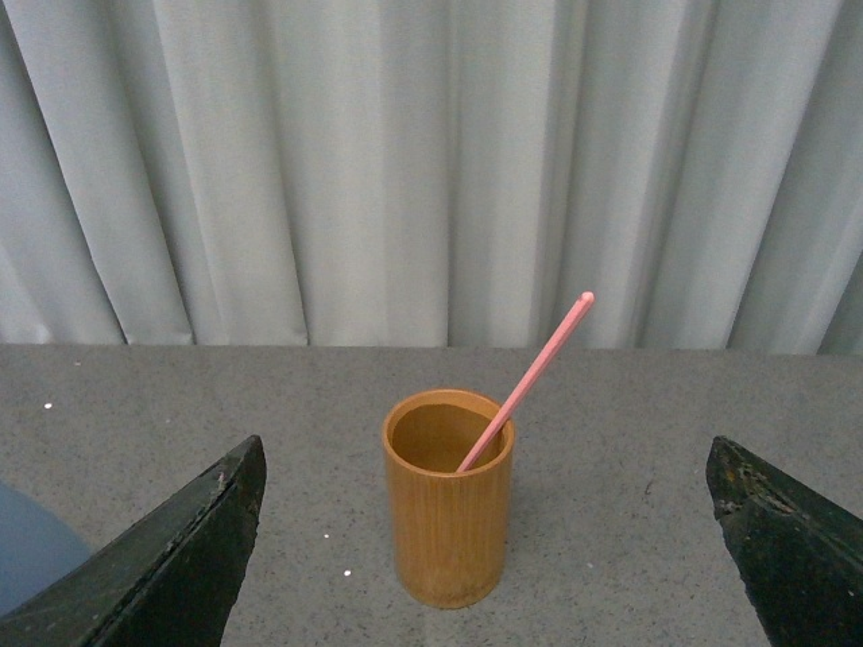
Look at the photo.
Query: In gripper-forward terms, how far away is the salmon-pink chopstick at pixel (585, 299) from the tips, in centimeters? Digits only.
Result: 19.4
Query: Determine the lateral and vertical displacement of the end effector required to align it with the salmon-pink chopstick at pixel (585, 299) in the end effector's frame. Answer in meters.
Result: 0.078 right / 0.067 down
